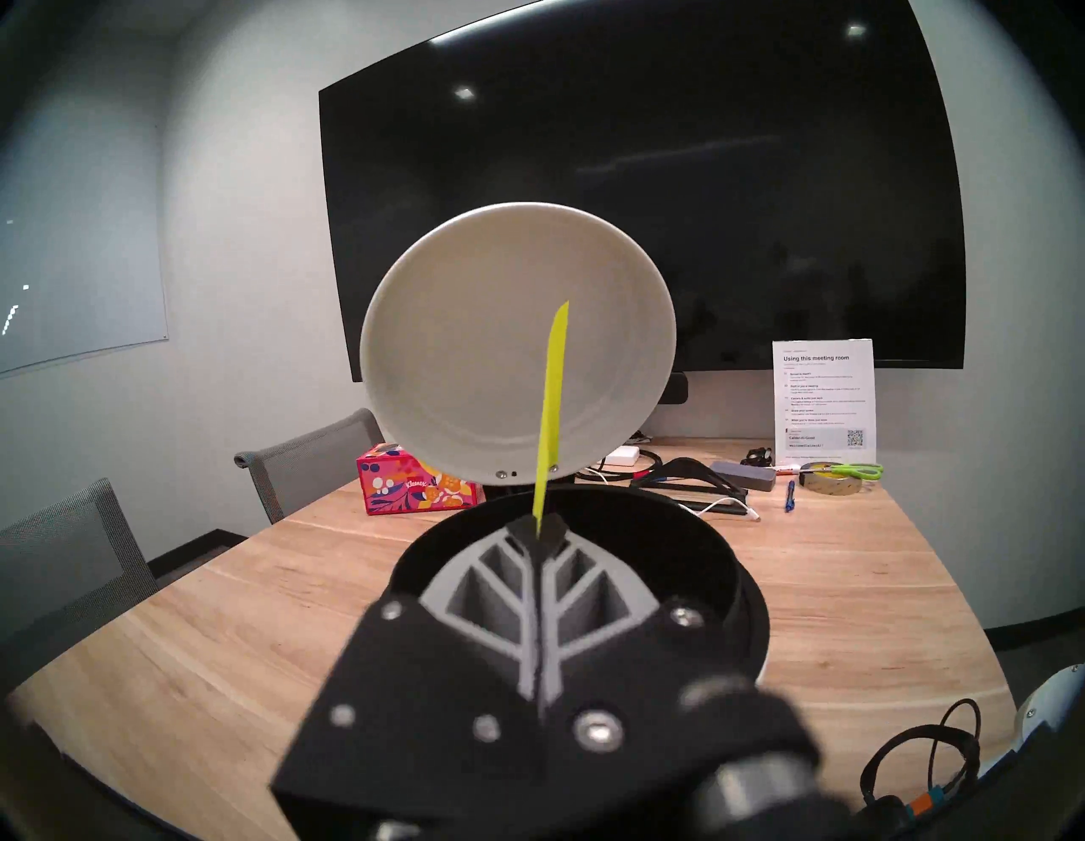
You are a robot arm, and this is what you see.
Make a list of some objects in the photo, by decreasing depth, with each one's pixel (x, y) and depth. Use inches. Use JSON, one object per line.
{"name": "gray mesh chair", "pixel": [287, 476], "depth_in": 35.2}
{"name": "white paper sign", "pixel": [824, 390], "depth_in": 32.4}
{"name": "gray eraser", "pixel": [749, 477], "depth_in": 30.9}
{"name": "large black television", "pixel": [786, 169], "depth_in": 30.7}
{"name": "roll of tape", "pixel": [827, 483], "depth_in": 28.6}
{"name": "green scissors", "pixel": [866, 472], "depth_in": 28.3}

